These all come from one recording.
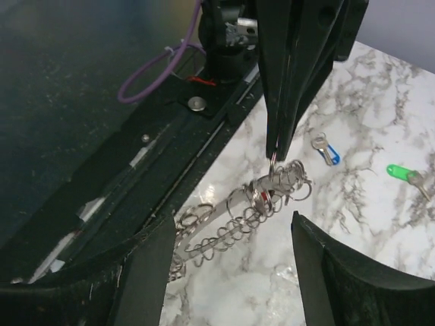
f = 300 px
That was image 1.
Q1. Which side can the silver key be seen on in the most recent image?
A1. right

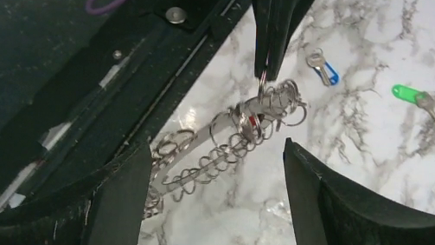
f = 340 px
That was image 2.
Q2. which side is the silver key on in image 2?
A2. right

